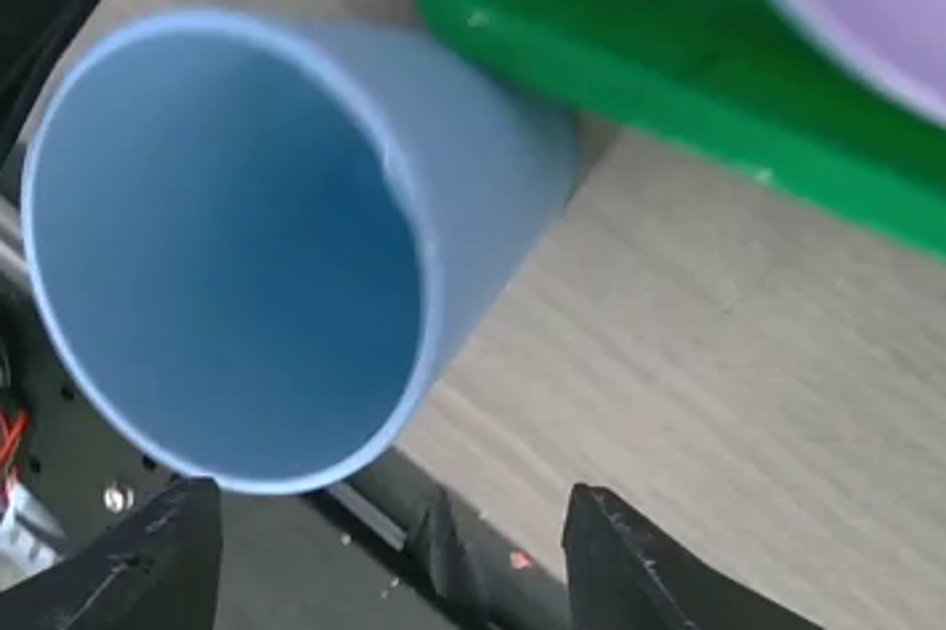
Say the gripper slides left. Does it end up farther from the blue cup seen at (283, 211)?
[1] No [2] Yes
Answer: 1
fingertips short of the blue cup seen at (283, 211) after moving the gripper 0.05 m forward?
[1] No [2] Yes
Answer: 2
